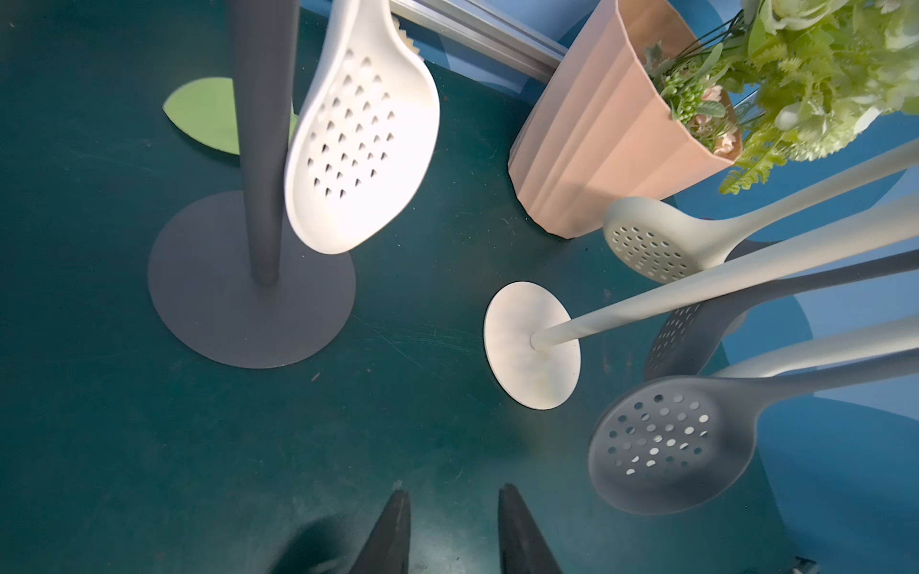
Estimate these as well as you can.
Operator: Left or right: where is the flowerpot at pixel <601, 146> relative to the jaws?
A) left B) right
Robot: B)
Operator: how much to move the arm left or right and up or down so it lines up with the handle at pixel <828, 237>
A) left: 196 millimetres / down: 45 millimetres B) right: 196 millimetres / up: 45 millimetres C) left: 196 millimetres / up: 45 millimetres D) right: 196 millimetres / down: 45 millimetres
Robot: B)
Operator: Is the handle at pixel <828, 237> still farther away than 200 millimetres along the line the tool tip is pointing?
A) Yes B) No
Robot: B)
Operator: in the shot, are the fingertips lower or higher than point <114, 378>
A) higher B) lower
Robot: B)
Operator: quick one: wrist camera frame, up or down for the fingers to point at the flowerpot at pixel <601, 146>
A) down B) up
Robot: B)
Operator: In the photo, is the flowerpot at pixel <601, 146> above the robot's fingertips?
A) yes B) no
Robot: A)
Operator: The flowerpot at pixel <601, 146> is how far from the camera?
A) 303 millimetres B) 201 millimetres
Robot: A)
